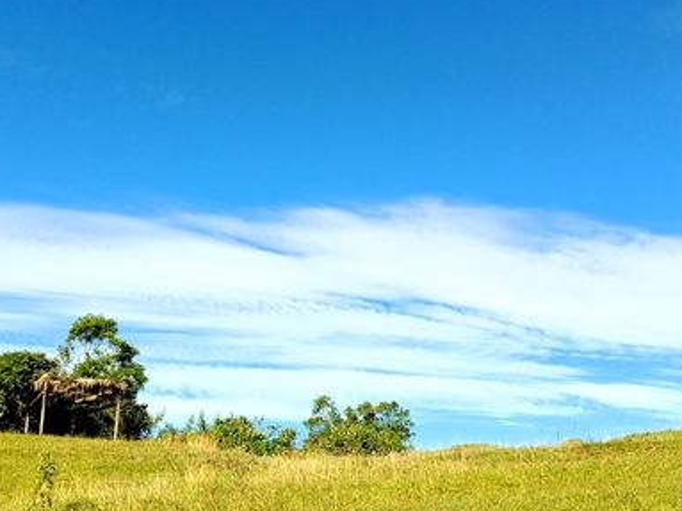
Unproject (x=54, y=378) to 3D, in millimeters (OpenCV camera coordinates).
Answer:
(-16424, 7035, 49792)

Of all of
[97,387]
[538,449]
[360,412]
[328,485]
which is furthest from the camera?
[360,412]

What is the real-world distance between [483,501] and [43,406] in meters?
35.0

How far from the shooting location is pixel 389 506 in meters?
19.8

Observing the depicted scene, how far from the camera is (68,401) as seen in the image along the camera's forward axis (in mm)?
54372

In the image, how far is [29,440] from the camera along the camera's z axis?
127 feet

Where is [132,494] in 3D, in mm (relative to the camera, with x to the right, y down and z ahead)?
(-5434, 6219, 22725)

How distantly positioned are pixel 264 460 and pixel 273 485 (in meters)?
8.70

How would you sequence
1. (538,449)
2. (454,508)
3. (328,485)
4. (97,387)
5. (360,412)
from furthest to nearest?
1. (360,412)
2. (97,387)
3. (538,449)
4. (328,485)
5. (454,508)

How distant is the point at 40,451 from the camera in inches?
1351

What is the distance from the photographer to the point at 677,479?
810 inches

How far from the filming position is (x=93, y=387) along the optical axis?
51.2 m

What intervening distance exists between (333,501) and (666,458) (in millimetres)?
10278

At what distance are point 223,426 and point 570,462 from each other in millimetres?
39933

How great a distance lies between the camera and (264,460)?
32567 mm

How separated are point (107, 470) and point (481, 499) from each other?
15289 mm

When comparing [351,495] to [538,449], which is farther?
[538,449]

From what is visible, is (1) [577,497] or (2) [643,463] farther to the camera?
(2) [643,463]

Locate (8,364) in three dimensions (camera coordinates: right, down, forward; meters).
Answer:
(-20.08, 6.55, 52.35)

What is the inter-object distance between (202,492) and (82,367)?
39157 millimetres

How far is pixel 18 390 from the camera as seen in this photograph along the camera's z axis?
5209 cm

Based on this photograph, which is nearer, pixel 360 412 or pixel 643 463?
pixel 643 463

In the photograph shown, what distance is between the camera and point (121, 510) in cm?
2054
